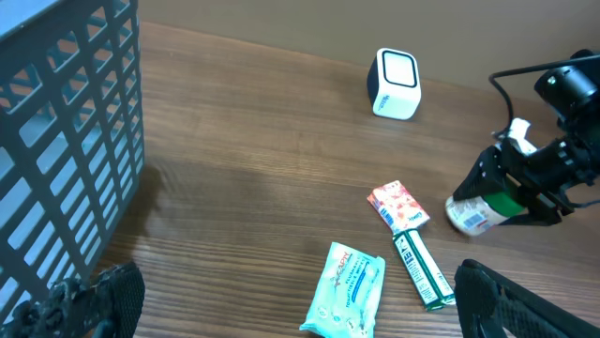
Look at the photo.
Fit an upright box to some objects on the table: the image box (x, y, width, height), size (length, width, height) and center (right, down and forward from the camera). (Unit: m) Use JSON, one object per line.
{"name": "pink snack packet", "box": [367, 180, 63, 56], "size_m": [0.073, 0.055, 0.029], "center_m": [0.136, 0.061, 0.437]}

